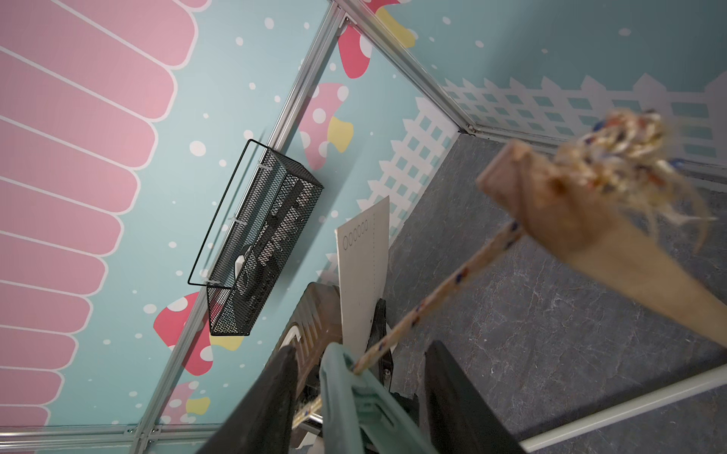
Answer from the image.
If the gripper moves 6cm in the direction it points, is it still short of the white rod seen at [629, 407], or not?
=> Yes
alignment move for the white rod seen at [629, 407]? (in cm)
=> 32.6 to the right, then 23.8 down
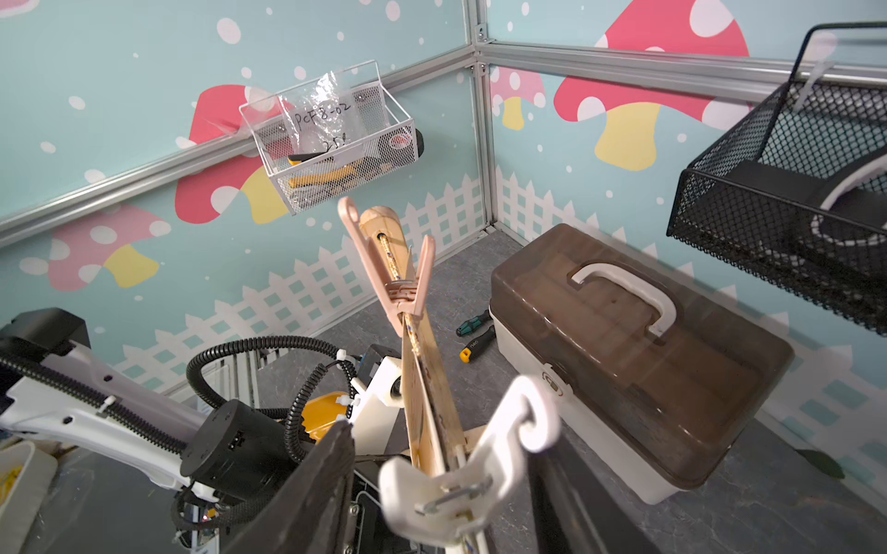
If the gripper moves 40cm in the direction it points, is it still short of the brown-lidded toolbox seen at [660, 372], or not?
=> No
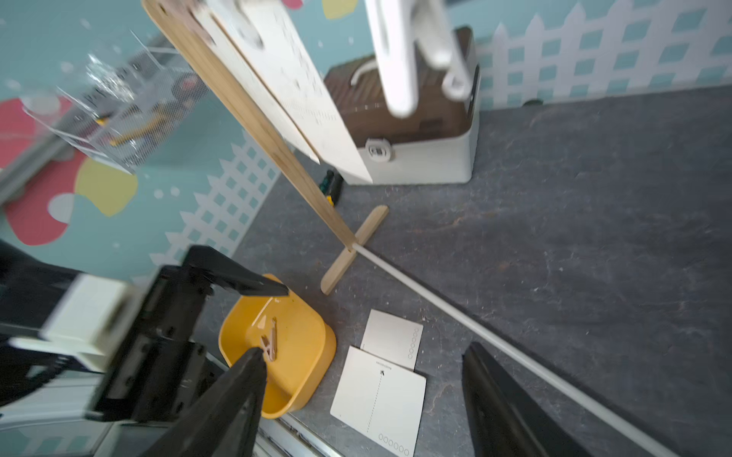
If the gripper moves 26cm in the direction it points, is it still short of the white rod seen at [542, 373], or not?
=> No
